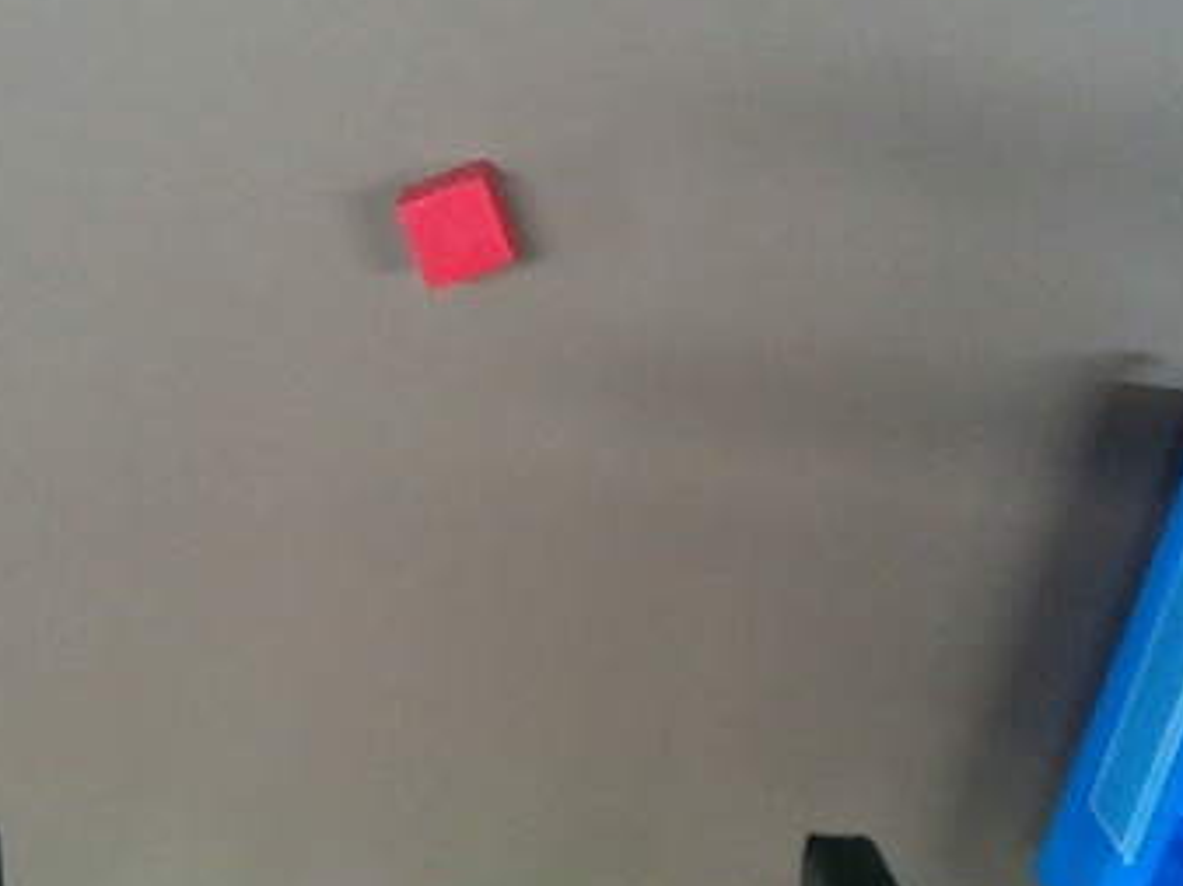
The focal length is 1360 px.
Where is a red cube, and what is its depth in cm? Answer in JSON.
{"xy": [453, 215], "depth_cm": 51.4}
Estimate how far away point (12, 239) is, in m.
0.55
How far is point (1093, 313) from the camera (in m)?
0.53
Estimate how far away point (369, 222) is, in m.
0.54
